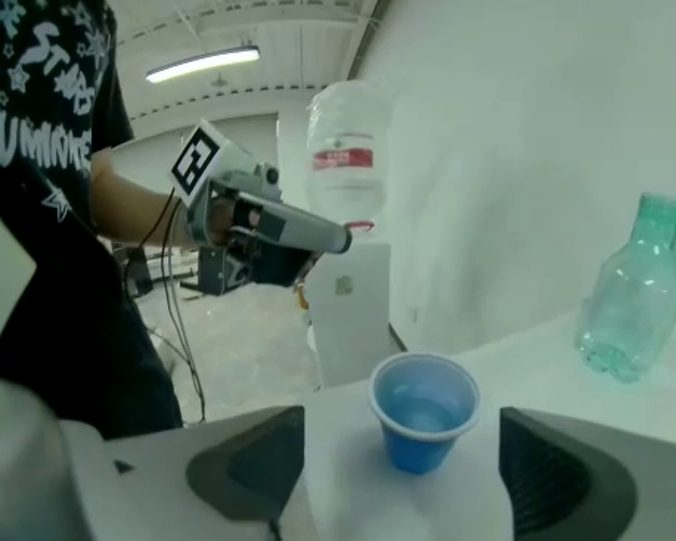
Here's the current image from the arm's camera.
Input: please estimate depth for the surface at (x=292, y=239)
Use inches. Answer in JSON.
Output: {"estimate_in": 7.6}
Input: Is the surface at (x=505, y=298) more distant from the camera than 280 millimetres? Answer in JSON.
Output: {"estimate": true}
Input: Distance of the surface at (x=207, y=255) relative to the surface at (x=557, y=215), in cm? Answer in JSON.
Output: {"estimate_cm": 61.2}
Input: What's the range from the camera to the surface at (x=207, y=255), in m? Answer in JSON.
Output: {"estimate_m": 0.222}
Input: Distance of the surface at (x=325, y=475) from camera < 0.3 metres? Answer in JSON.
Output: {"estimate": true}
